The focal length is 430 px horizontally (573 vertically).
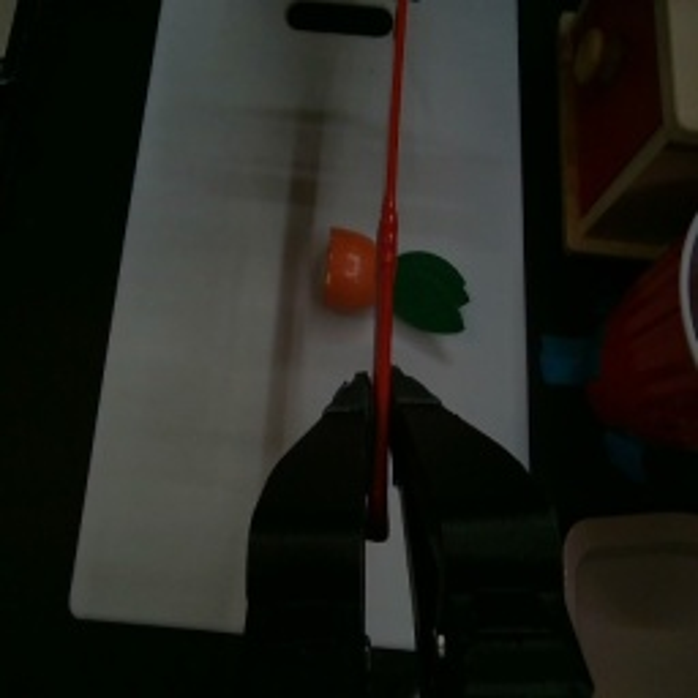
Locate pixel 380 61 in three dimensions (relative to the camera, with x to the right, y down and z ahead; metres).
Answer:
(0.025, -0.173, 0.339)

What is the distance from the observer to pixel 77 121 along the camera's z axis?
0.326 meters

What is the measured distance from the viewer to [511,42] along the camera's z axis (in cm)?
34.4

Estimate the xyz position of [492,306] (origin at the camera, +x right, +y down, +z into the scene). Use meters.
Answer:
(0.098, -0.022, 0.292)

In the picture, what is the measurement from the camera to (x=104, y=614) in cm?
24.8

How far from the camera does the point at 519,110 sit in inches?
12.94

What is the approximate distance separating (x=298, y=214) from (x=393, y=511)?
0.548 ft

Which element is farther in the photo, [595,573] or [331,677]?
[595,573]

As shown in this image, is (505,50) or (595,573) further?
(505,50)

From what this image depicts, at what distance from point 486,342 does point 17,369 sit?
1.025 feet

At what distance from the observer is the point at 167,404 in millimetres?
276

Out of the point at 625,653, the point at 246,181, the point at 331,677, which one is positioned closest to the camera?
the point at 331,677

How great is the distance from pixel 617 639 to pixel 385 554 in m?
0.137

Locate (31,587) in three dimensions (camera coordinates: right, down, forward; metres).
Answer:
(-0.188, 0.105, 0.251)

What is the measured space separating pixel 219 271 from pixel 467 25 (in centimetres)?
25.0

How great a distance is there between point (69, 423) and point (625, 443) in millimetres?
357

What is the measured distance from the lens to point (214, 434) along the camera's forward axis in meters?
0.272

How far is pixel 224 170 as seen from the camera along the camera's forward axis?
0.316m

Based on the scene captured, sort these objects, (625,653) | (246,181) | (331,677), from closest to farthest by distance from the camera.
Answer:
(331,677), (625,653), (246,181)

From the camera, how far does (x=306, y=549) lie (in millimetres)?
72

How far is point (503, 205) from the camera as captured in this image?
1.015ft

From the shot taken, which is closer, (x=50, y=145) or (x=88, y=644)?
(x=88, y=644)

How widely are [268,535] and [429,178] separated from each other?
279 mm
